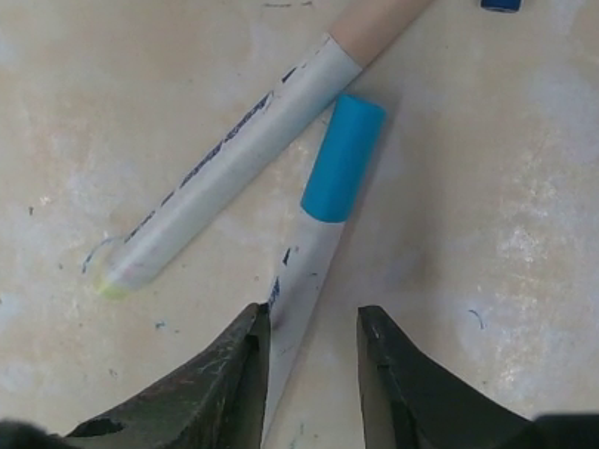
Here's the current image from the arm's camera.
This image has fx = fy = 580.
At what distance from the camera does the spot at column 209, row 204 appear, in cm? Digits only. 15.9
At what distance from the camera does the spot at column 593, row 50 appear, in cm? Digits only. 13.4
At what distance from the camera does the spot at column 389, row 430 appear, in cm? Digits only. 8.2
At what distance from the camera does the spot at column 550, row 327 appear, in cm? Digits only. 15.1
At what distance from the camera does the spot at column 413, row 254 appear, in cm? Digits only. 15.3
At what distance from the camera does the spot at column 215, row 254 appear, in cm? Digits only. 16.3
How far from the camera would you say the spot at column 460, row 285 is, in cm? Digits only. 15.3
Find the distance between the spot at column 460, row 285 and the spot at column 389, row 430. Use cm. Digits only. 7.8
